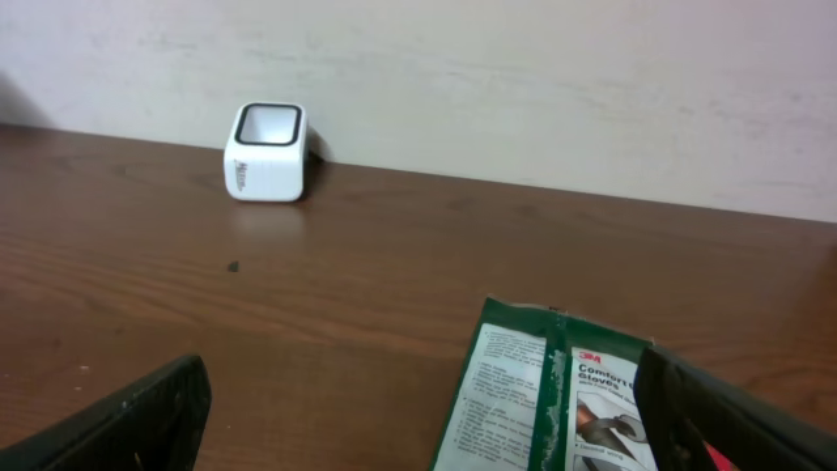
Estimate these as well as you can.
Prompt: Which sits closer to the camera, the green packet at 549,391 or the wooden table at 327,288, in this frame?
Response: the green packet

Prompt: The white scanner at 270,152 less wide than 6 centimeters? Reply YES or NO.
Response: NO

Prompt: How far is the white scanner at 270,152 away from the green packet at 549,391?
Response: 37.1 centimeters

